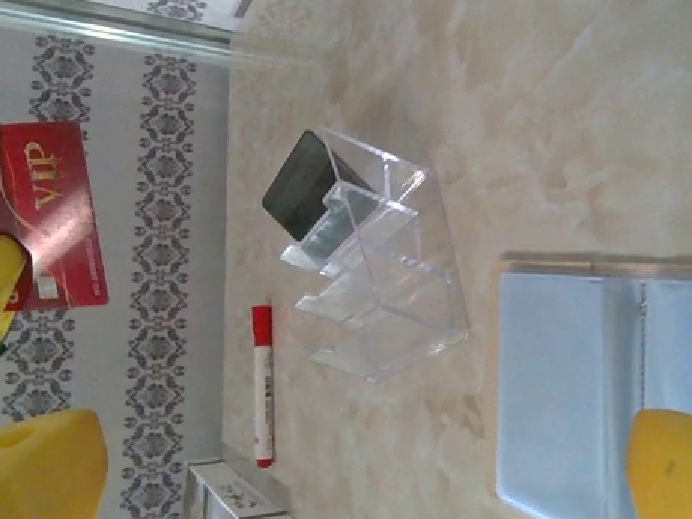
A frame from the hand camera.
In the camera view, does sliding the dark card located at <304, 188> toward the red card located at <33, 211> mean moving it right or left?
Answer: left
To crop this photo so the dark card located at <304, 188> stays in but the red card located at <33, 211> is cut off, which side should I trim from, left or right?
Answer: left
